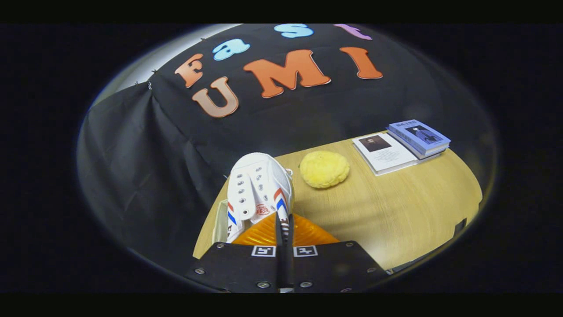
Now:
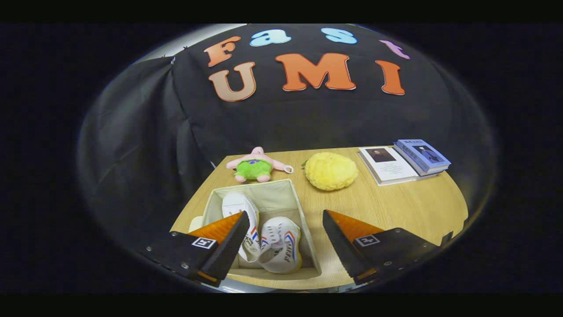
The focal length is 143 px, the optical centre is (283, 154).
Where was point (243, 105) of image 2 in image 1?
[234, 118]
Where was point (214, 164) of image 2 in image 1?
[226, 176]
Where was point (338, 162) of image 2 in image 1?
[327, 160]
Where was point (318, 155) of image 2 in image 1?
[309, 156]
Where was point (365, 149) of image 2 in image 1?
[358, 140]
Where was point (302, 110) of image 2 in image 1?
[292, 113]
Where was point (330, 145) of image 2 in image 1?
[327, 141]
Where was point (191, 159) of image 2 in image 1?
[202, 176]
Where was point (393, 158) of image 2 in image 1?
[388, 144]
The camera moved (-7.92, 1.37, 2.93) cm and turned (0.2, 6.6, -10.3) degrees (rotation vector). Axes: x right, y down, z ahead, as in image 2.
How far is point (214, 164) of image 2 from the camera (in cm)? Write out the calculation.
Match in image 1: (226, 176)
Lens distortion: too large to triangulate
Depth by eye ≈ 80.1 cm
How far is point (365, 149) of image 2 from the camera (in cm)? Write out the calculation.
Match in image 1: (358, 140)
Lens distortion: too large to triangulate
Depth by eye ≈ 46.4 cm
